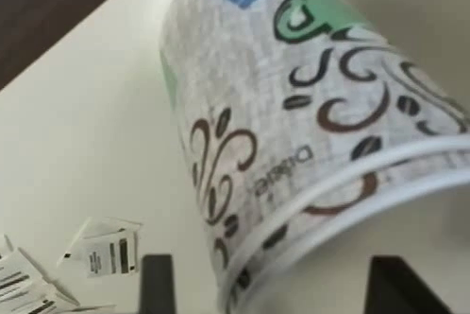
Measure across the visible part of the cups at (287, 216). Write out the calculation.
Physical size: about 7.9 cm
Opposite edges: (217, 300), (417, 65)
Size in pixels = sqrt((417 - 217)^2 + (300 - 65)^2) = 309 px
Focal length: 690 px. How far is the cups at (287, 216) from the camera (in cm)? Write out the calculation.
Depth = focal length * physical size / size in pixels = 690 * 7.9 / 309 = 17.6 cm
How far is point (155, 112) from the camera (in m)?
0.270
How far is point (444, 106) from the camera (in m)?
0.164
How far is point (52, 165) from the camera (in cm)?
27.7
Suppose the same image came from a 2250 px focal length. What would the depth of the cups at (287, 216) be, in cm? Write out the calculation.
Depth = focal length * physical size / size in pixels = 2250 * 7.9 / 309 = 57.5 cm
